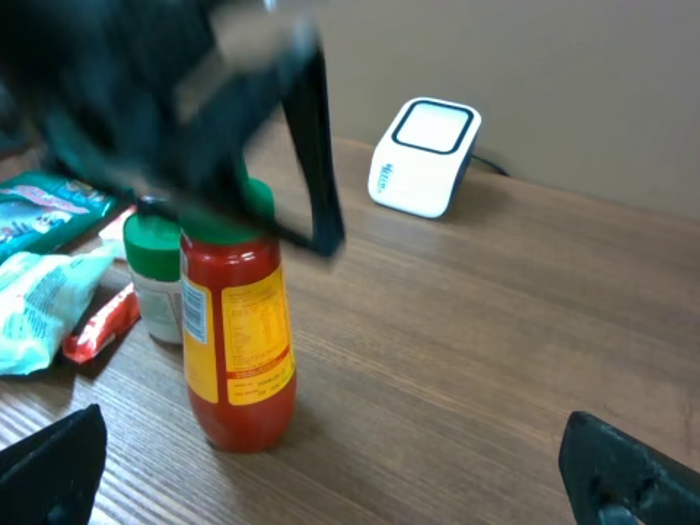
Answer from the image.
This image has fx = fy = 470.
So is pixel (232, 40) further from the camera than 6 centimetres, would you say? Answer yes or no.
yes
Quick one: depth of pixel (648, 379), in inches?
Estimated at 13.4 inches.
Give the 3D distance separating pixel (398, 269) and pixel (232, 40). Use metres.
About 0.313 metres.
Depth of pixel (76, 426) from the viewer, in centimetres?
The camera is 8.3 centimetres from pixel (76, 426).
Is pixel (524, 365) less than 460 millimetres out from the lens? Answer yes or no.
yes
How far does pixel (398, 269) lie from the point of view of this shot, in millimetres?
426 millimetres.
